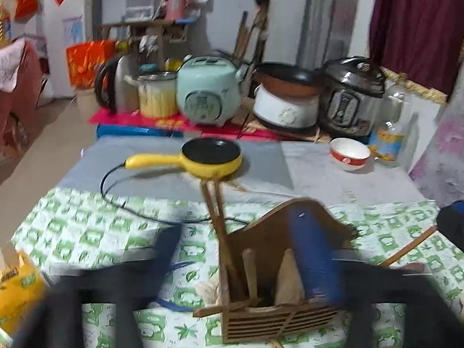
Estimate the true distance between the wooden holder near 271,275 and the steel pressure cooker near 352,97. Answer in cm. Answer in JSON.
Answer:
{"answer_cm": 66.9}
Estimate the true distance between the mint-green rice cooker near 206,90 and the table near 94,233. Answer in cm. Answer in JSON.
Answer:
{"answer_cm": 50.5}
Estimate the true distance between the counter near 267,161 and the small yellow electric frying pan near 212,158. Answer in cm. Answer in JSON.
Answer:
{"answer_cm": 16.9}
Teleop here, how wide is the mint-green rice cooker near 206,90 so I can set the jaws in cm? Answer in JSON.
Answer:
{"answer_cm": 20.6}
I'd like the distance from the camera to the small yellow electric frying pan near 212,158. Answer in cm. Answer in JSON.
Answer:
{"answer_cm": 57.1}
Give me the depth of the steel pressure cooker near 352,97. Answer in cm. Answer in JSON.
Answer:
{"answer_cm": 73.9}
